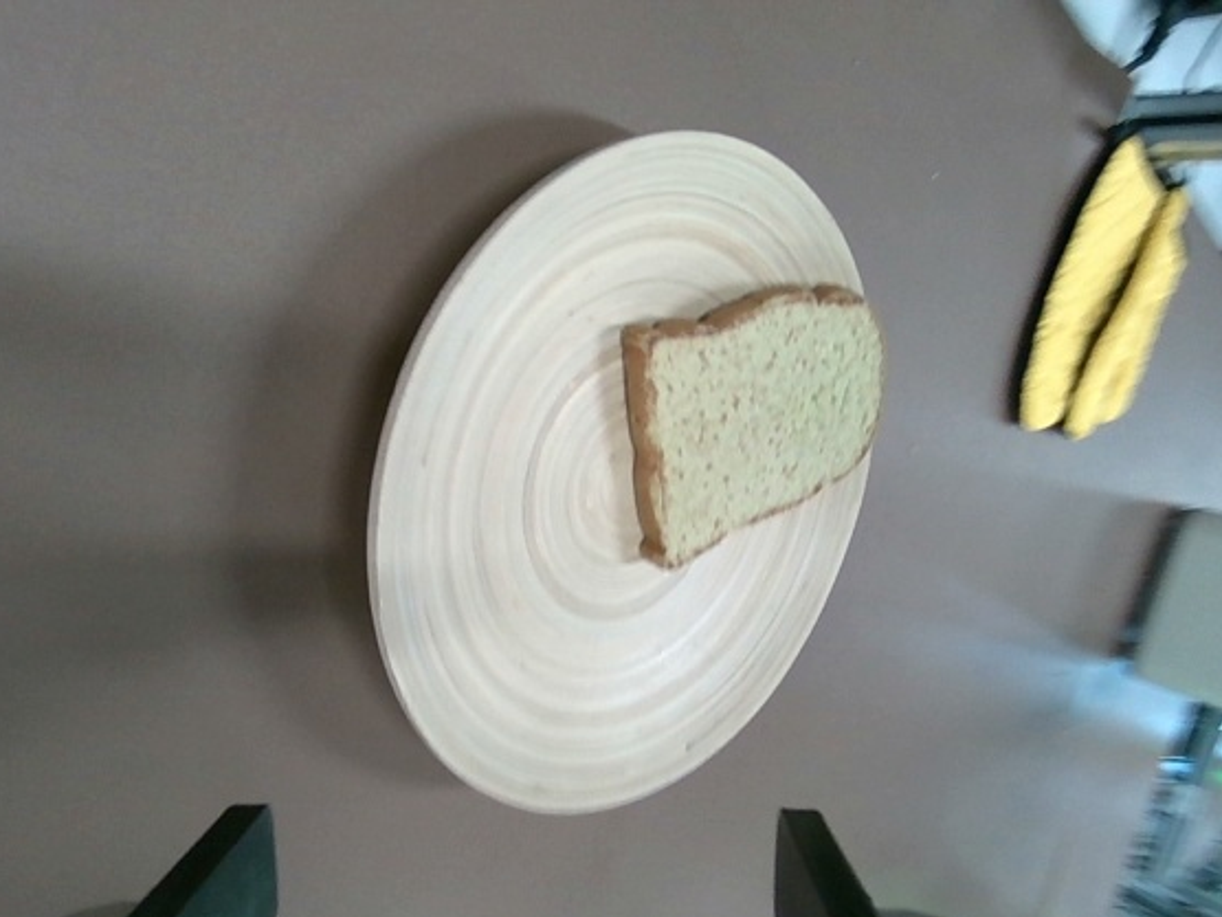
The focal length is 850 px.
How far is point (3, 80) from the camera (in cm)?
22.4
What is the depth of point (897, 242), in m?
0.520
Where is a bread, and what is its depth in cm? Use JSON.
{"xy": [754, 401], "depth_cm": 40.5}
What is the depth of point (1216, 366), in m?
1.079
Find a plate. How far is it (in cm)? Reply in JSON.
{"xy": [568, 671], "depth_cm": 40.3}
